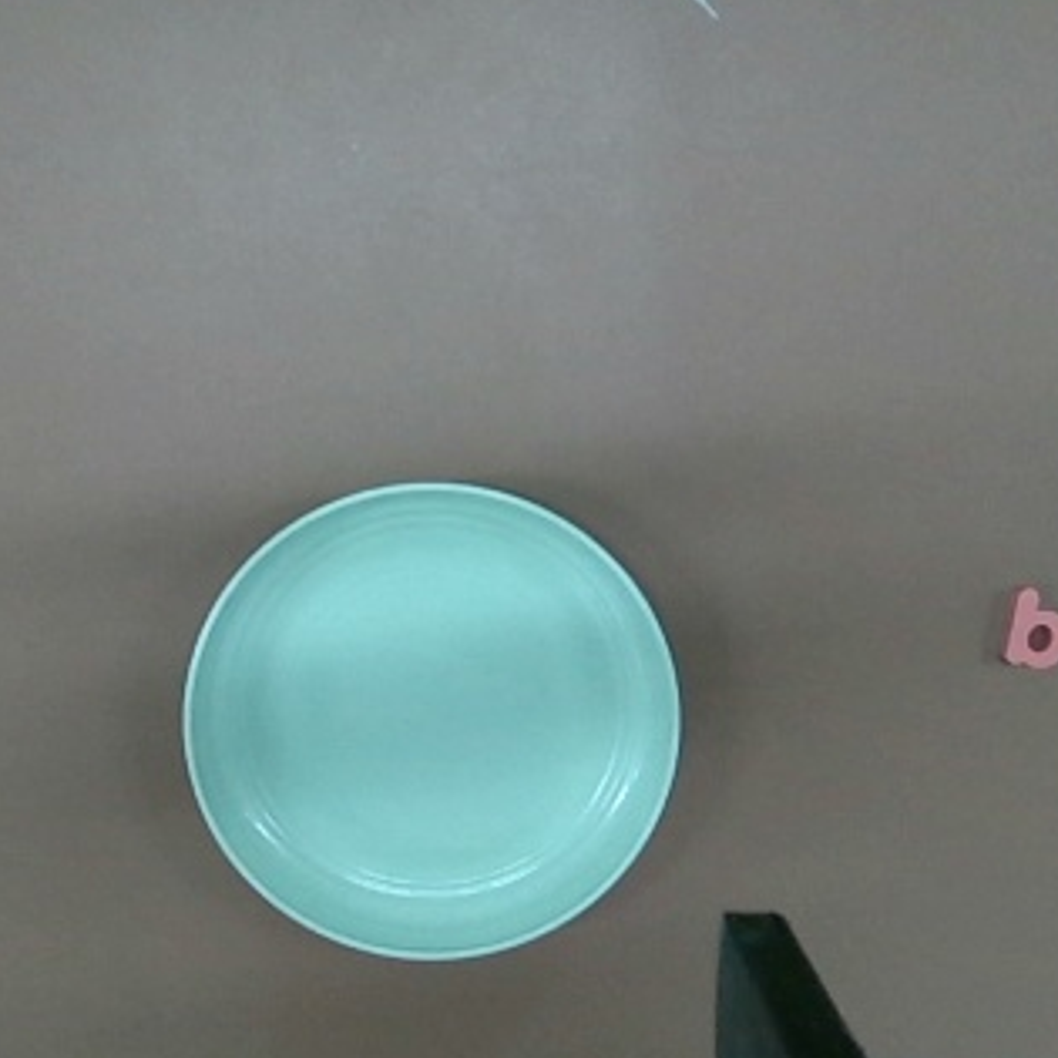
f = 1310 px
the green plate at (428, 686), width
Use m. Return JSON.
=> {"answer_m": 0.197}
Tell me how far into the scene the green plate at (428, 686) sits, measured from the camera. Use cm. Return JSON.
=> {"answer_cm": 53.8}
